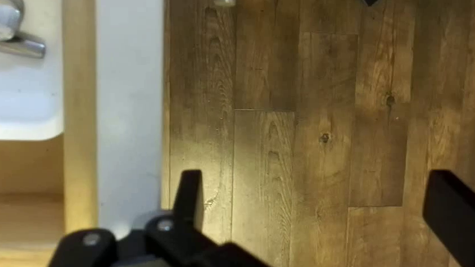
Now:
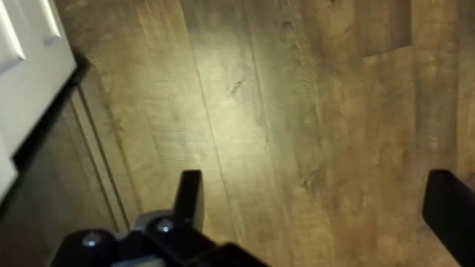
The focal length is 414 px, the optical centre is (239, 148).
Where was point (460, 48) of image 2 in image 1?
hidden
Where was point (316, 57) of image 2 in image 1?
[297, 194]
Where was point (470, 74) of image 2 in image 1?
hidden
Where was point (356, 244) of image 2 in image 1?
out of view
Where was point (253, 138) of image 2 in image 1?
hidden
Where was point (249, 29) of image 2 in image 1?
[233, 149]
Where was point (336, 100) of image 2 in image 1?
[311, 245]
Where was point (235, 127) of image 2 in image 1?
hidden
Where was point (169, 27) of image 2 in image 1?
hidden
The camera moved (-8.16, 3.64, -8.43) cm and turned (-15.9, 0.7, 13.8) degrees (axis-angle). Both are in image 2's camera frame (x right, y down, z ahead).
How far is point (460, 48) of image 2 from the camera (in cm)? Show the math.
Same point in image 1: hidden, so can't triangulate
Estimated depth ≈ 118.7 cm
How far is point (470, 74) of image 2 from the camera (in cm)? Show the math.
Same point in image 1: hidden, so can't triangulate
Estimated depth ≈ 122.7 cm
